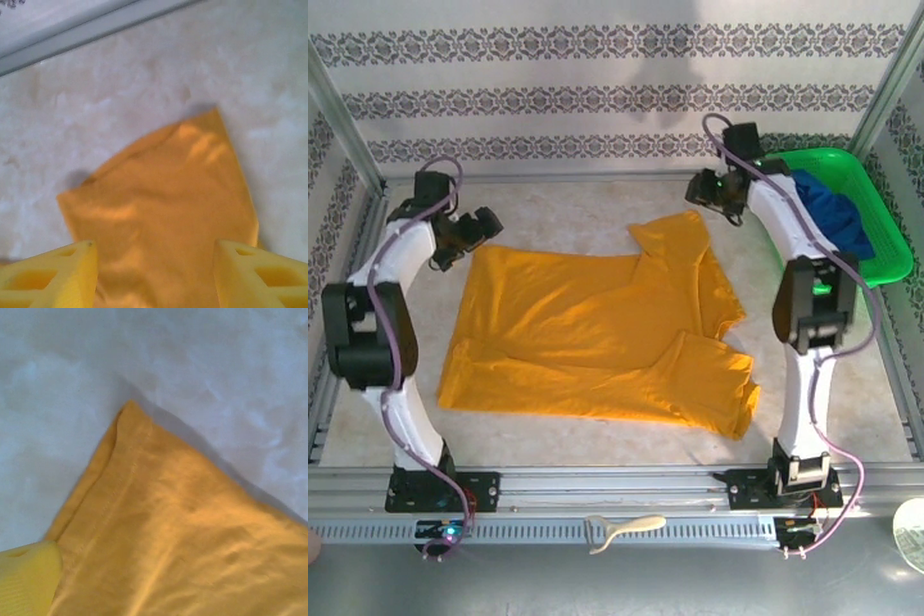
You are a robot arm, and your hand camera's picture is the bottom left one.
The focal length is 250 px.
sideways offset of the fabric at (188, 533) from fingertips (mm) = 2 to the right
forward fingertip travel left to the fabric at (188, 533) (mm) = 89
